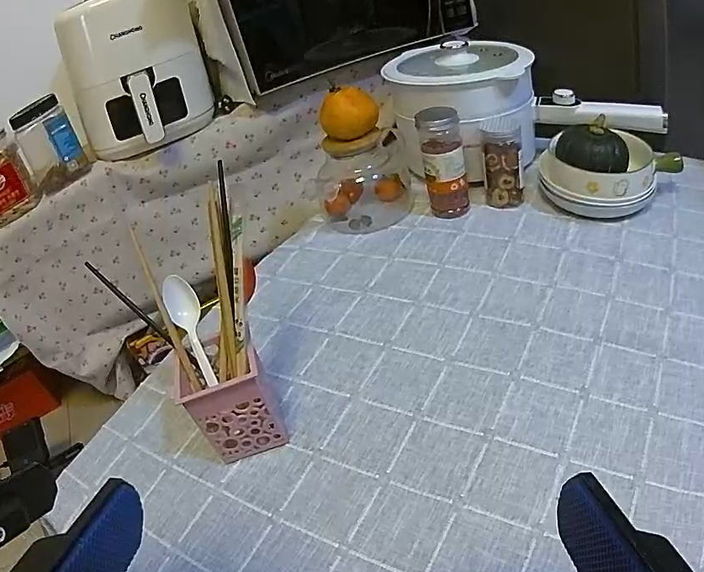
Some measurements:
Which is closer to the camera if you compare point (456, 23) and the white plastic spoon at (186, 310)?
the white plastic spoon at (186, 310)
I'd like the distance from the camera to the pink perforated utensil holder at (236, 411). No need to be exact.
44 cm
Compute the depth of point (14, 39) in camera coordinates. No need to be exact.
81 cm
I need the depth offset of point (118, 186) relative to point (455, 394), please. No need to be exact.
32 cm
